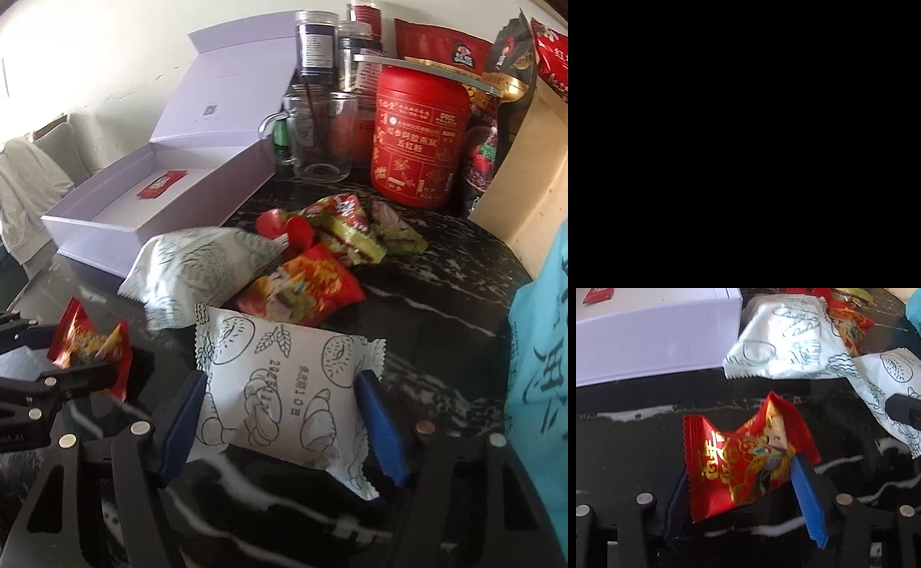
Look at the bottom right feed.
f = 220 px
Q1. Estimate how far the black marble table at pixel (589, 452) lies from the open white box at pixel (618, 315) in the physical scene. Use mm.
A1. 91mm.

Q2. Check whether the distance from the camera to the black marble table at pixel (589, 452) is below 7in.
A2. Yep.

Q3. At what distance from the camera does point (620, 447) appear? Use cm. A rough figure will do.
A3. 13cm.

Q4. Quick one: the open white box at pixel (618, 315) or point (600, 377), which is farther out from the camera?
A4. Point (600, 377).

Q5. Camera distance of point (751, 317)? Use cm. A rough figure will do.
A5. 13cm.

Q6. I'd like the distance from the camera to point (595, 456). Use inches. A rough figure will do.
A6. 5in.

